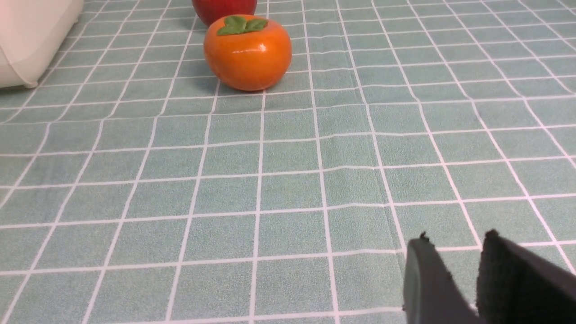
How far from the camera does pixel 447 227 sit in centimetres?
27.3

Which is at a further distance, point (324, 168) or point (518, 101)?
point (518, 101)

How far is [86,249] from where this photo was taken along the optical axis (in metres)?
0.274

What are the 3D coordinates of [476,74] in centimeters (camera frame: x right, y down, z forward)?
(18.1, -9.6, 41.4)

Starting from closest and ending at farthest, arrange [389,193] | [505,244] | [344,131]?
[505,244] < [389,193] < [344,131]

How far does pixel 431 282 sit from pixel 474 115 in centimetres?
31.0

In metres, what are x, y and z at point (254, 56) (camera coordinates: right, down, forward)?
(-0.038, -0.103, 0.372)

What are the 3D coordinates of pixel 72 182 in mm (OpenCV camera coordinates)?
(-177, 10, 324)

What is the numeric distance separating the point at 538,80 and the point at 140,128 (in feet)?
1.254

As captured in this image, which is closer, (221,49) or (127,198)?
(127,198)

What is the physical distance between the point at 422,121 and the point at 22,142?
1.169 ft

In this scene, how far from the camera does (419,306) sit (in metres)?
0.084

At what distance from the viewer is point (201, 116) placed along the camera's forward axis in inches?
15.10

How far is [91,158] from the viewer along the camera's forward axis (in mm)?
345

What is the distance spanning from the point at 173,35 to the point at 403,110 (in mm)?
315

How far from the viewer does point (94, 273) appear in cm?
26.0

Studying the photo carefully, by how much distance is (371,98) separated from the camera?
1.282 feet

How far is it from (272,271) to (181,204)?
3.59 inches

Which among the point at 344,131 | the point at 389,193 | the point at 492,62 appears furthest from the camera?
the point at 492,62

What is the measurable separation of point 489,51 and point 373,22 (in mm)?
145

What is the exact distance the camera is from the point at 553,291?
0.084 m

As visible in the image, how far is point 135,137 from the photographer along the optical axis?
36.4 centimetres

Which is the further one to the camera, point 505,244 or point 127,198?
point 127,198
